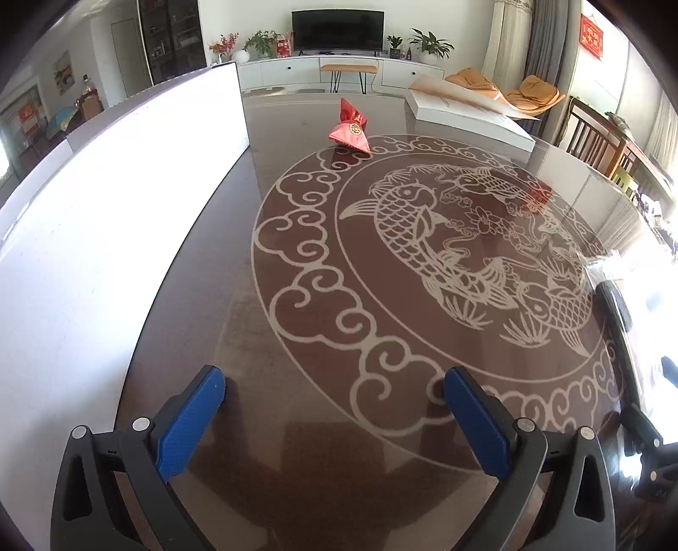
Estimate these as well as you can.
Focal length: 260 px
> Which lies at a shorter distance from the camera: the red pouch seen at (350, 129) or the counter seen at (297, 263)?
the counter
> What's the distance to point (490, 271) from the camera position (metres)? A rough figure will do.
about 0.15 metres
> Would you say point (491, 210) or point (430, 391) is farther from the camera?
point (491, 210)
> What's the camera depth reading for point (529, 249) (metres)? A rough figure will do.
about 0.16 metres
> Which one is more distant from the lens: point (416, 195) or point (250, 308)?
point (416, 195)
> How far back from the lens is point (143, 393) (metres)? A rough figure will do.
about 0.11 metres
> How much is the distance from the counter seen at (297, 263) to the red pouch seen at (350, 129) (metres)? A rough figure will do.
about 0.15 metres
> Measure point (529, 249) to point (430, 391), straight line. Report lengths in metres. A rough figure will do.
about 0.14 metres
